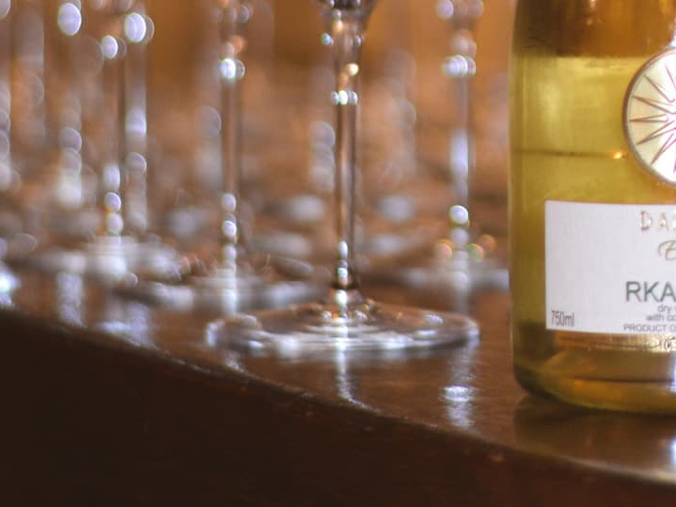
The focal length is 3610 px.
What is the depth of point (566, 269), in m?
1.017
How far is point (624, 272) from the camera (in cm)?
100.9
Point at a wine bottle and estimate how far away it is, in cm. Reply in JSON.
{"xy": [675, 5], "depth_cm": 104.4}
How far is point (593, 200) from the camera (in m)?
1.016
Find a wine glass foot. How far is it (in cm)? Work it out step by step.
Pixel: (342, 329)
Edges: (207, 332), (478, 329)
Apparent size = sqrt((478 - 207)**2 + (332 - 329)**2) = 271 px
Physical size ~ 8.3 cm
Depth = focal length * physical size / apparent size = 3610 * 8.3 / 271 = 110.6 cm
